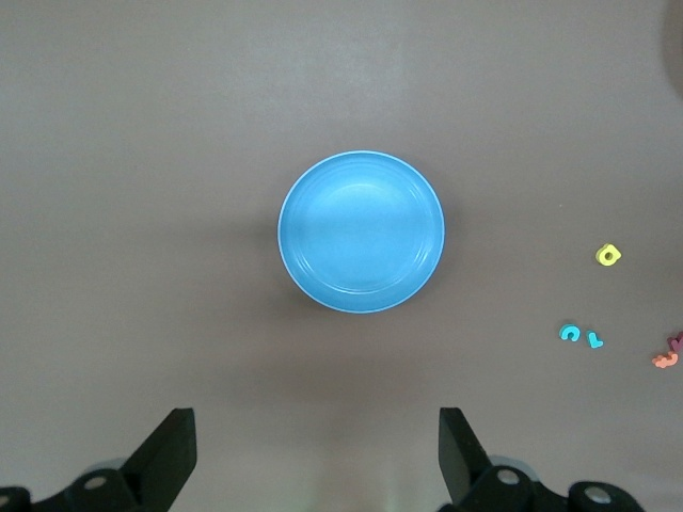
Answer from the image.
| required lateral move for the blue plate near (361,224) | right |
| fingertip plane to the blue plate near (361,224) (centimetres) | 35.3 |
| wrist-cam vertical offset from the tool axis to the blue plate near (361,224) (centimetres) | up: 7.6 |
